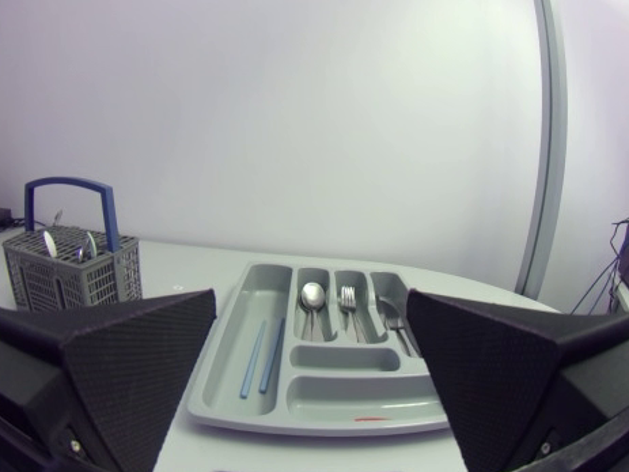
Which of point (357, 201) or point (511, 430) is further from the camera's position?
point (357, 201)

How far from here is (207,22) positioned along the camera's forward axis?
0.650 meters

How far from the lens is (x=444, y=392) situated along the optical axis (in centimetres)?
8.3

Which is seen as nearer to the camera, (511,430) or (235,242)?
(511,430)

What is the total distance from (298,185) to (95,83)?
707 mm

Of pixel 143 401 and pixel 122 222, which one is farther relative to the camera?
pixel 122 222

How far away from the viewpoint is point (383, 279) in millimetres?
576

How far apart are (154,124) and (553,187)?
3.328 feet

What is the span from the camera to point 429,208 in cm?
80.1

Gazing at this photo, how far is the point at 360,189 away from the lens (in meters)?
0.783

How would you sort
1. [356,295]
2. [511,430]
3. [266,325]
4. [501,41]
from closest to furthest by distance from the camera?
[511,430], [266,325], [356,295], [501,41]

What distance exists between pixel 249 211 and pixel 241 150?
0.160 m

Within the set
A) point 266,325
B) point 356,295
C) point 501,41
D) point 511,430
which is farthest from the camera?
point 501,41

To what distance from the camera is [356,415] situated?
0.284 m

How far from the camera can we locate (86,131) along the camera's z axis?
71.3cm

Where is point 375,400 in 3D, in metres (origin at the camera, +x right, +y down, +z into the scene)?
(0.067, 0.184, 0.306)

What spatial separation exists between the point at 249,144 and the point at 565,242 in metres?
1.092

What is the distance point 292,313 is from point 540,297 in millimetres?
961

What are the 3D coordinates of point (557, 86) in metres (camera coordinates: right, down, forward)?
(0.559, -0.331, 0.480)

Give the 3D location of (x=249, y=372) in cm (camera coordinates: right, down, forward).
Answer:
(-7.8, 16.5, 34.3)

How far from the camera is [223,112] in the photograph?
0.722 m

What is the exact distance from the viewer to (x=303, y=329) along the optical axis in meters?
0.453

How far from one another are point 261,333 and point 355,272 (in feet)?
0.721
